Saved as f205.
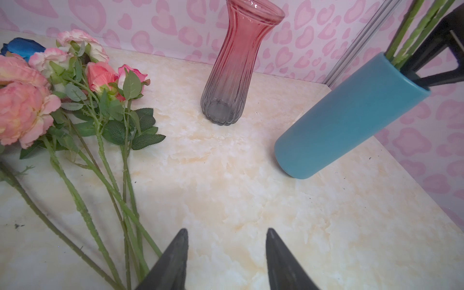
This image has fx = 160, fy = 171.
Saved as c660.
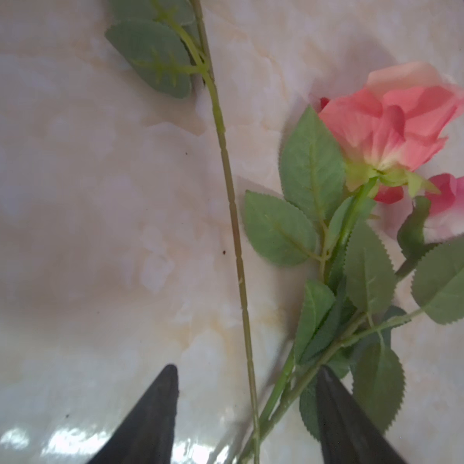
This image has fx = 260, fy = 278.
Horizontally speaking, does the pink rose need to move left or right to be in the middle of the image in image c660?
Left.
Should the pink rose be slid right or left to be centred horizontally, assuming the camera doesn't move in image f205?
Right.
